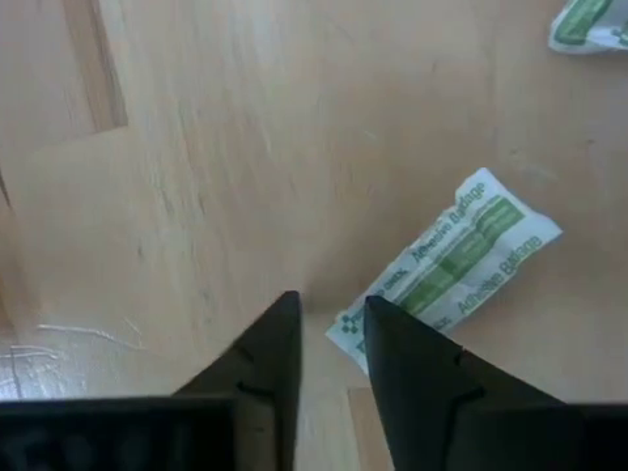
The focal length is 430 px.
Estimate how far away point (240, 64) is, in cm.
10.1
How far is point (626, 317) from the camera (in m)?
0.097
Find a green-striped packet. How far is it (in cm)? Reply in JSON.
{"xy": [599, 25], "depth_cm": 8.3}
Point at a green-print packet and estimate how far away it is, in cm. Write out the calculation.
Pixel: (462, 259)
Opposite edges: (408, 246), (472, 310)
Apparent size = sqrt((472 - 408)**2 + (310 - 246)**2) = 91 px
True size ~ 2.2 cm
Depth = focal length * true size / apparent size = 430 * 2.2 / 91 = 10.4 cm
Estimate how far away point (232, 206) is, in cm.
10.9
